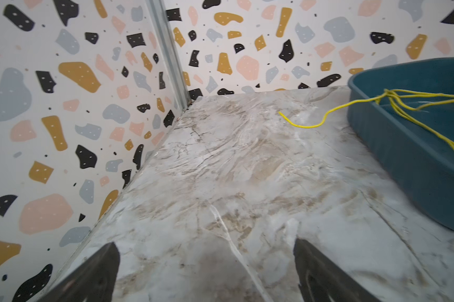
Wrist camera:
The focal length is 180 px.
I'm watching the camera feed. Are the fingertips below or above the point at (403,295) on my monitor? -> Above.
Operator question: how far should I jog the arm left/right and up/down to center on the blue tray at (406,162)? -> 199 mm to the right; 2 mm up.
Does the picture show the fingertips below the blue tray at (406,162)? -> Yes.
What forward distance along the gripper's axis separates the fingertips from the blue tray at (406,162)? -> 90 mm.
